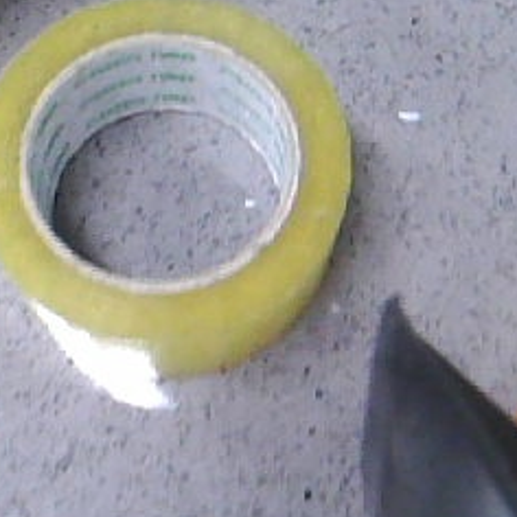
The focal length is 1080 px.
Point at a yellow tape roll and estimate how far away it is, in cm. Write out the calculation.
Location: (128, 58)
Endpoints: (116, 346), (202, 2)
Size in pixels = sqrt((202 - 116)^2 + (346 - 2)^2) = 355 px
Real size ≈ 10.9 cm
Depth = focal length * real size / size in pixels = 1080 * 10.9 / 355 = 33.2 cm
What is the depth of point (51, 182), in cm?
35.2
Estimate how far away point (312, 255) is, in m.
0.297
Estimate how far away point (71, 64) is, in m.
0.327
